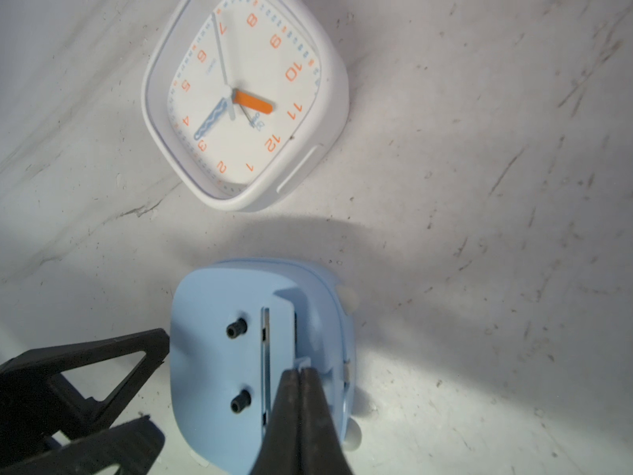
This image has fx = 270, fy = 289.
[INFO] est. distance the point at (369, 432) to the point at (160, 16) (centimetres): 29.5
[INFO] point-to-point distance the point at (505, 119)–the point at (83, 149) (centimetres): 32.4
[INFO] 3D distance between the point at (262, 141) and the point at (184, 117) (centimetres): 4.9
